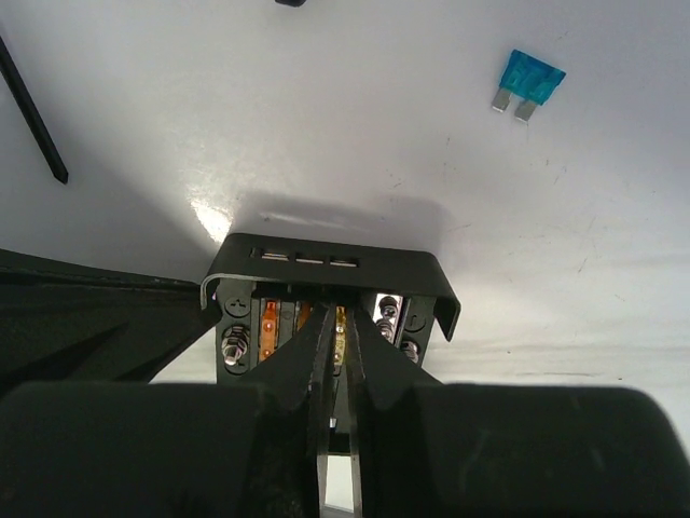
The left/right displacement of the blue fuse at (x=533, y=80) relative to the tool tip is 6.6 centimetres right.
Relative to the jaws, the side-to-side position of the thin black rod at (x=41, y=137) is 9.3 centimetres left.
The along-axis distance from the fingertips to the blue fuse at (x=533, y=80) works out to 5.1 centimetres.
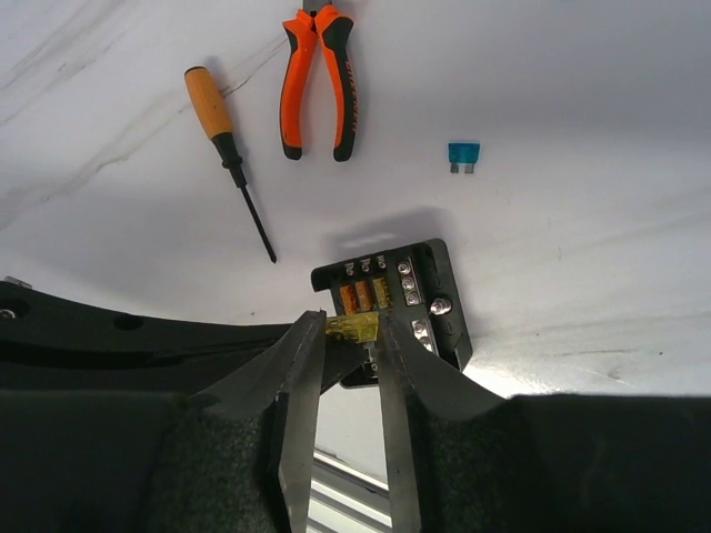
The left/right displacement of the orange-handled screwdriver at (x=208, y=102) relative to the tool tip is 10.8 centimetres left.
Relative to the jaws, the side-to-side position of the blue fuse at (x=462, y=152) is 6.9 centimetres right.
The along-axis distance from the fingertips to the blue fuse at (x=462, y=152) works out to 14.2 centimetres.
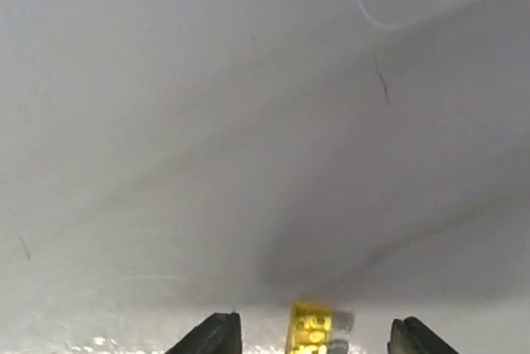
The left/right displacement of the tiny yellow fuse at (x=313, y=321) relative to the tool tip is 0.2 centimetres right.
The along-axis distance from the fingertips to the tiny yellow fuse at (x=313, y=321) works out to 1.2 centimetres.
